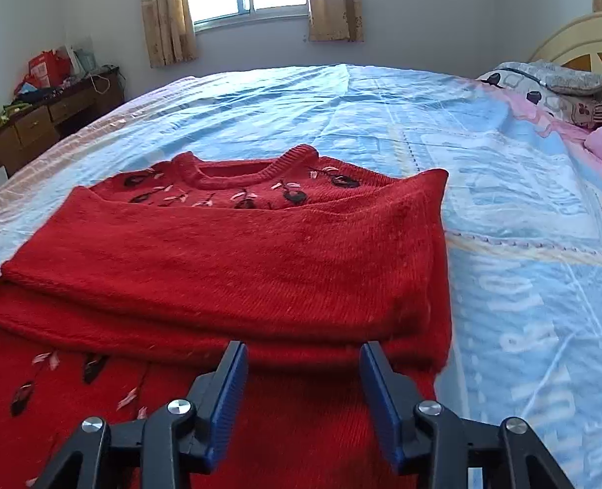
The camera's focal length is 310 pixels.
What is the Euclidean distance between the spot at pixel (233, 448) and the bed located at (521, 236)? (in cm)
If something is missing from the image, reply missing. around 25.0 centimeters
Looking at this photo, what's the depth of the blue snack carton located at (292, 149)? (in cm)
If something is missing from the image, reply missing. missing
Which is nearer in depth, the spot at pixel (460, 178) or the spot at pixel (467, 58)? the spot at pixel (460, 178)
